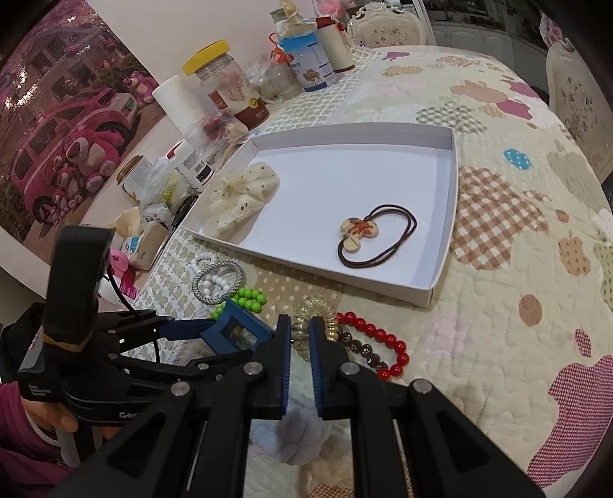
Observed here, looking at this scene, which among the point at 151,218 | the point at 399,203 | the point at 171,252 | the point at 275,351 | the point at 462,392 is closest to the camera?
the point at 275,351

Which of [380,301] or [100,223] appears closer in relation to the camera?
[380,301]

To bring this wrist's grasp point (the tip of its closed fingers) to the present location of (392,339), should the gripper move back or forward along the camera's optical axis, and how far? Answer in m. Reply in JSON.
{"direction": "forward", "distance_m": 0.022}

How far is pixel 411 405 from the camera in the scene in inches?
2.37

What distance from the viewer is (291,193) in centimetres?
29.0

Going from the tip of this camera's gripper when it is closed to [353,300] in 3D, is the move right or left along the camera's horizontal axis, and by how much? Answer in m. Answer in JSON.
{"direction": "right", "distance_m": 0.047}

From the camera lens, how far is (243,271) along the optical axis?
26.2cm

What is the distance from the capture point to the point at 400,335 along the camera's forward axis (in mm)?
157

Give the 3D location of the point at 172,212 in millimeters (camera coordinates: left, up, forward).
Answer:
(248, 100, 421)

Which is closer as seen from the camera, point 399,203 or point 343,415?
point 343,415

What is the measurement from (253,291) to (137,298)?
0.261m

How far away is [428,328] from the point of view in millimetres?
149

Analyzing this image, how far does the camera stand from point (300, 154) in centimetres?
33.4

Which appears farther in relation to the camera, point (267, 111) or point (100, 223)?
point (267, 111)

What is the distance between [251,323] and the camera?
18.5cm

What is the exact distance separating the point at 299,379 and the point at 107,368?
142mm

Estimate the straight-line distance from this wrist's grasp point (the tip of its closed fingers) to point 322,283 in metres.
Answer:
0.086

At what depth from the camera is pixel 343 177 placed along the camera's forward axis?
0.265 meters

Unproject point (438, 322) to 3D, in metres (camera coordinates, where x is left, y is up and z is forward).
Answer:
(-0.107, -0.045, 0.147)

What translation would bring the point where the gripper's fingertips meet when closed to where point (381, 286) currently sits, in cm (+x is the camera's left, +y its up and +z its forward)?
(-6.0, 1.9, 2.9)

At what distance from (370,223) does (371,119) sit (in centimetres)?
23.3

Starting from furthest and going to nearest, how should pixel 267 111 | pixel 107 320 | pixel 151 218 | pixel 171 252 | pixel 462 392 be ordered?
pixel 267 111 → pixel 151 218 → pixel 171 252 → pixel 107 320 → pixel 462 392

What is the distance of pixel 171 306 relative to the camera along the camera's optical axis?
11.46 inches

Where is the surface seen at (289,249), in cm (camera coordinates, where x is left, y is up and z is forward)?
(0.6, 1.3, 24.4)

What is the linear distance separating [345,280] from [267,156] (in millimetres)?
294

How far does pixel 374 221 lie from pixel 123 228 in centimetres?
45.6
